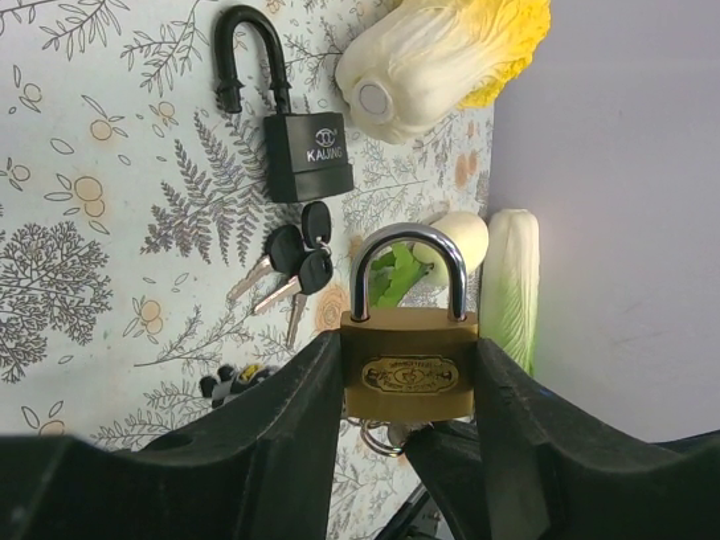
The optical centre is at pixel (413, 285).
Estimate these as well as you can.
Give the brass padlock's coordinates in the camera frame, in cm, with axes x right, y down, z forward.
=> [-0.2, 1.9, 13.7]
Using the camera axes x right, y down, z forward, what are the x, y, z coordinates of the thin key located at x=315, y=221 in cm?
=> [-5.8, -3.8, 31.1]
